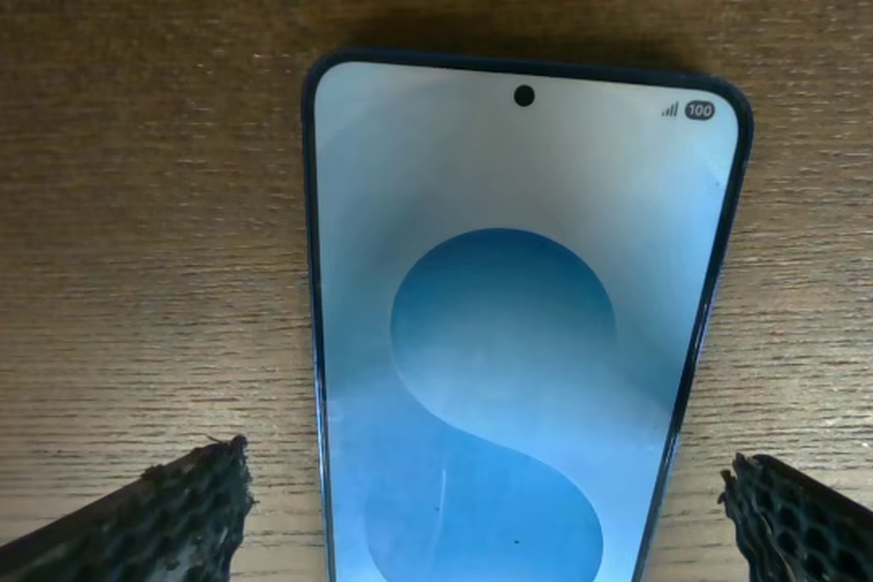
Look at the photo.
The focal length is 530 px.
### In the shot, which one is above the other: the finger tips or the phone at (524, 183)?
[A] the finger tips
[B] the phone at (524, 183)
B

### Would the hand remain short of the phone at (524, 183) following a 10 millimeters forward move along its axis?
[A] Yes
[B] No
A

